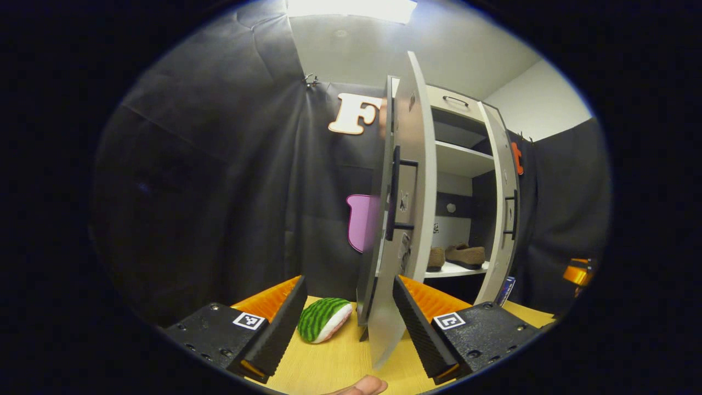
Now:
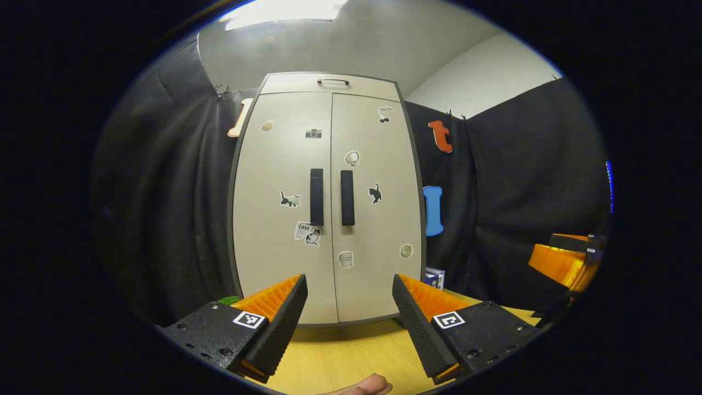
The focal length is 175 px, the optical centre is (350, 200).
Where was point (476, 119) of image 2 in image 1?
[541, 144]
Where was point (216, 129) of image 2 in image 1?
[310, 120]
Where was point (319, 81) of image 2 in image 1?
[444, 97]
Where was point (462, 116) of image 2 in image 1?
[529, 138]
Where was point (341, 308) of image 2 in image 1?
hidden
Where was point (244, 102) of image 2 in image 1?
[341, 96]
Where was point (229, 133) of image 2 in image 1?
[331, 127]
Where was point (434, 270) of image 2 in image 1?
[510, 279]
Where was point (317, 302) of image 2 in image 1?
hidden
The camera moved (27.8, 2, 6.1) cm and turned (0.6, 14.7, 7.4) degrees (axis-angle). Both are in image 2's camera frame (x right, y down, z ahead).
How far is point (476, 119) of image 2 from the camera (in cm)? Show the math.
Match in image 1: (541, 144)
Lens distortion: too large to triangulate
Depth ≈ 97.3 cm
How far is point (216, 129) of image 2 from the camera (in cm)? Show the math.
Match in image 1: (310, 120)
Lens distortion: too large to triangulate
Depth ≈ 69.9 cm
